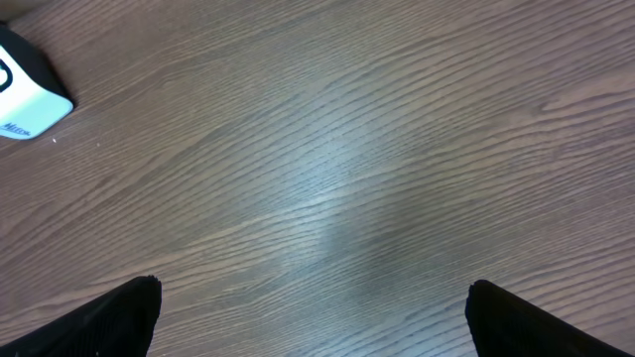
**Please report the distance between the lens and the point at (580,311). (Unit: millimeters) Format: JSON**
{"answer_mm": 339}

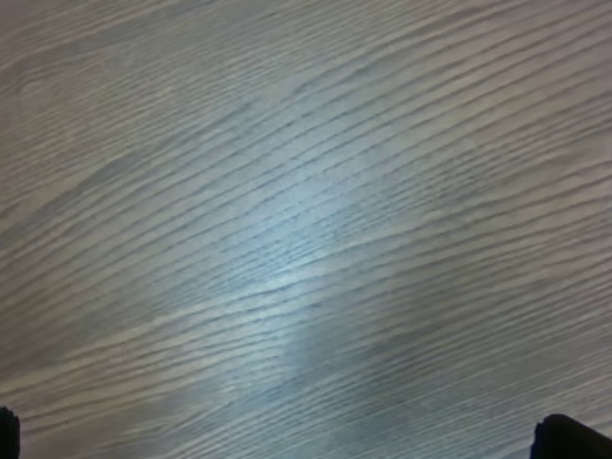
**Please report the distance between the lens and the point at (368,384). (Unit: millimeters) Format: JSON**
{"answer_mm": 368}

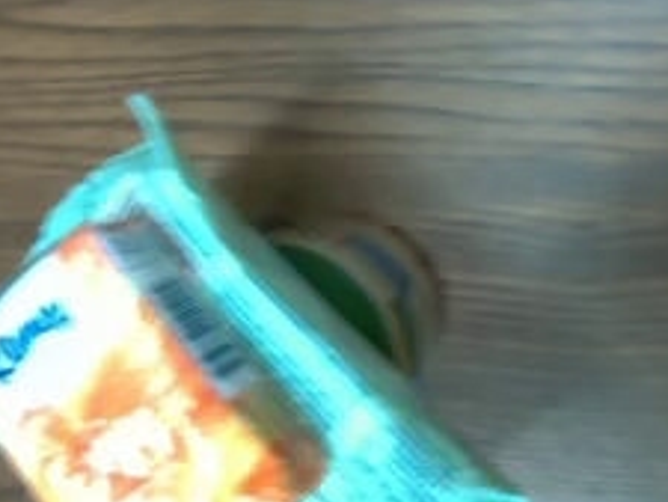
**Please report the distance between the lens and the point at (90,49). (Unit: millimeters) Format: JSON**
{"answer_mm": 333}

